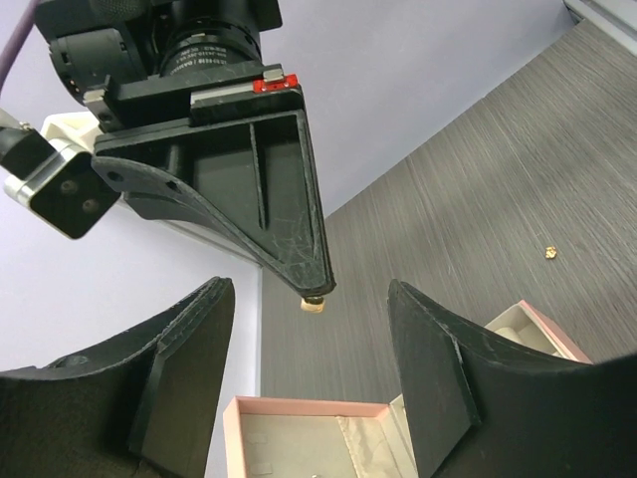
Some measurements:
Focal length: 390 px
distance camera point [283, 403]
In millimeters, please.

345

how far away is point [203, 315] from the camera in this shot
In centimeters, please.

10.9

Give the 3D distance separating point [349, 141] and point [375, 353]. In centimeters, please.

36.3

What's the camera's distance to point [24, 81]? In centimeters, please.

55.8

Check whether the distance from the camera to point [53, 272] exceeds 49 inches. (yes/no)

no

